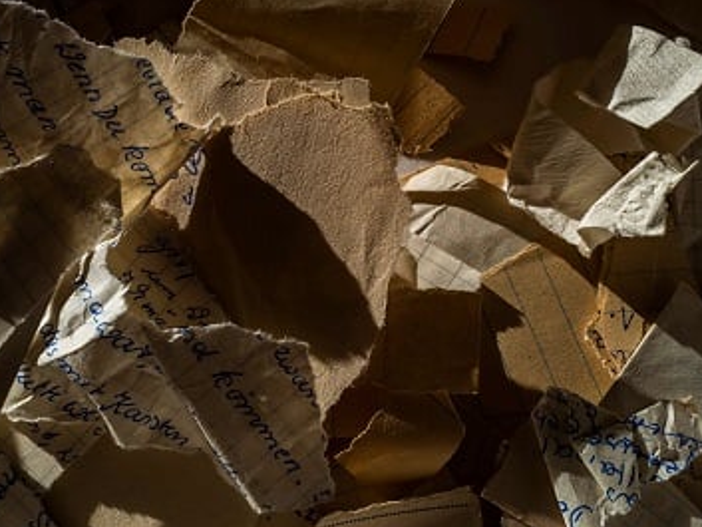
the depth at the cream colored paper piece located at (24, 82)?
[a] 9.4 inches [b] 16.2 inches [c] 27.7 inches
b

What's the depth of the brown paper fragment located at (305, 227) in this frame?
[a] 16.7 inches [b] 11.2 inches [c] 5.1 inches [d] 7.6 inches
a

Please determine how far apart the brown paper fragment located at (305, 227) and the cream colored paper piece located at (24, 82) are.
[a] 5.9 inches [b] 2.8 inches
b

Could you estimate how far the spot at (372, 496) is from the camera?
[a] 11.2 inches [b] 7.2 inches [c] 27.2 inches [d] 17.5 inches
d

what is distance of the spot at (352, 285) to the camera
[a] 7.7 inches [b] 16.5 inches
b

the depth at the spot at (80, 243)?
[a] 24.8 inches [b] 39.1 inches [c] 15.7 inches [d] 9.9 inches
c

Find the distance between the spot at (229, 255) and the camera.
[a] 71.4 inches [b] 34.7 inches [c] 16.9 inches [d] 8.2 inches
c

